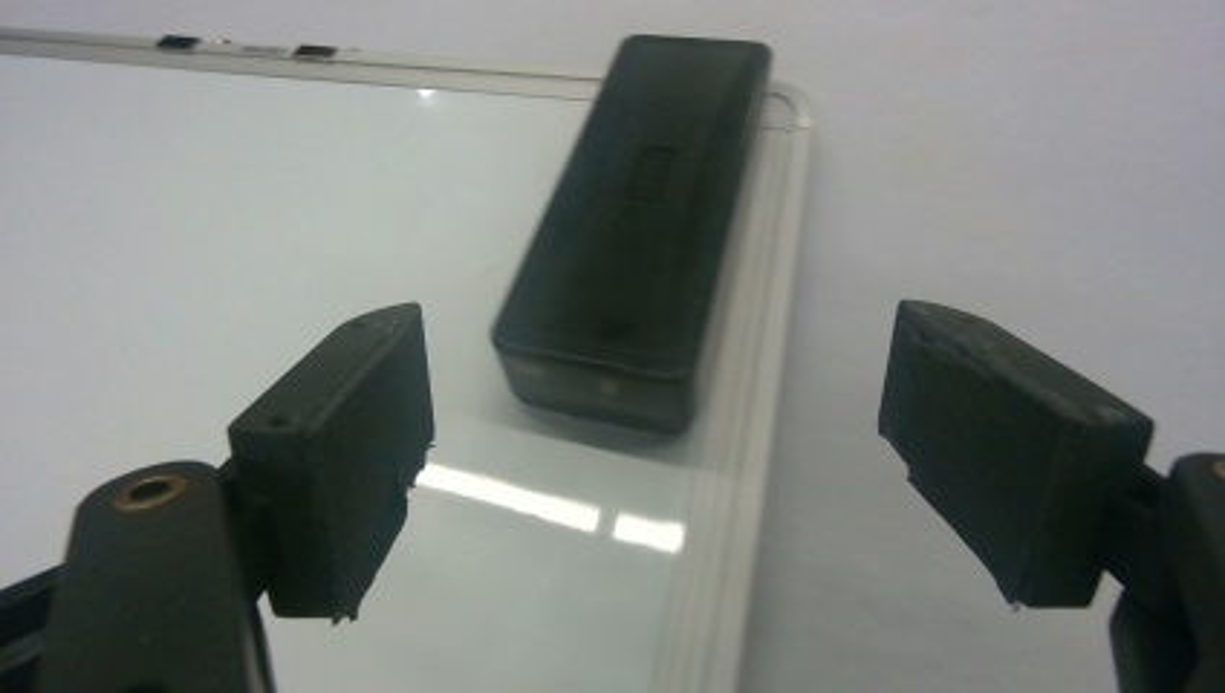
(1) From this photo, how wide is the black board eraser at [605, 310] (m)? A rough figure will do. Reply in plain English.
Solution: Around 0.05 meters, I'd say.
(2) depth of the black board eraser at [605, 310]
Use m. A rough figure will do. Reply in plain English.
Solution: 0.15 meters from the camera.
